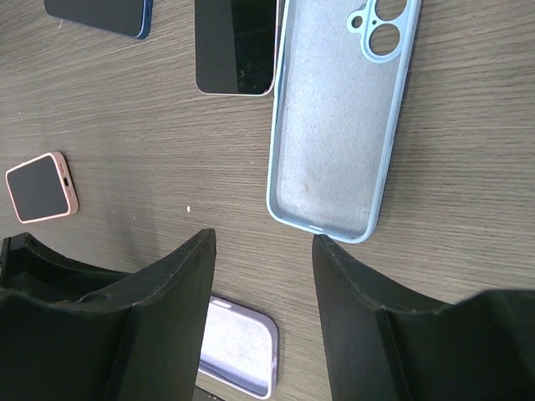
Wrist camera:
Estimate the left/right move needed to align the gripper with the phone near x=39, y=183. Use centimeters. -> 28 cm to the left.
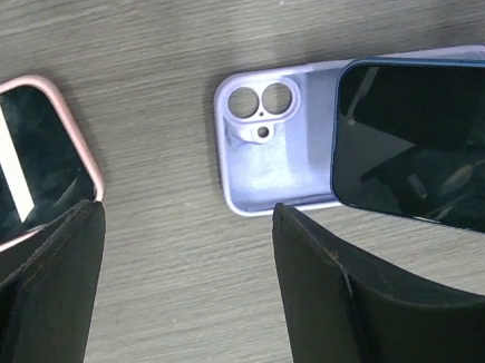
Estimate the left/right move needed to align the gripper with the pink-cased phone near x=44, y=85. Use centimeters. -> 7 cm to the left.
